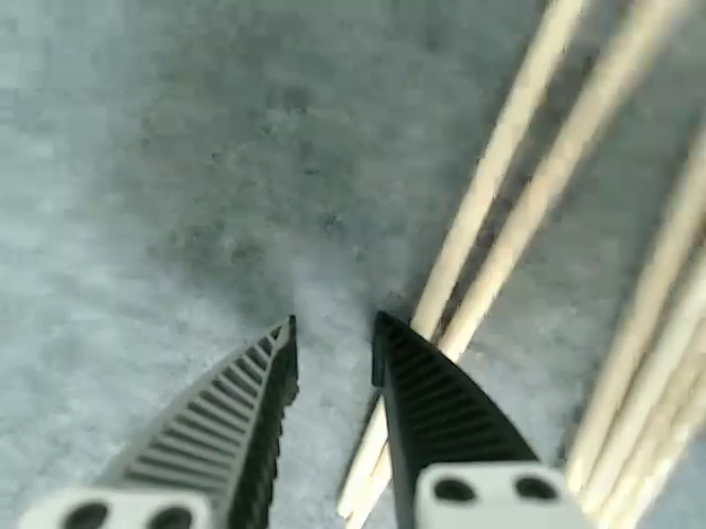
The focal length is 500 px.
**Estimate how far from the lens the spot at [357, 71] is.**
about 10.7 centimetres

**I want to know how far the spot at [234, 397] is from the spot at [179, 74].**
about 7.1 centimetres

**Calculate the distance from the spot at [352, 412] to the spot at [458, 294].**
about 4.5 centimetres

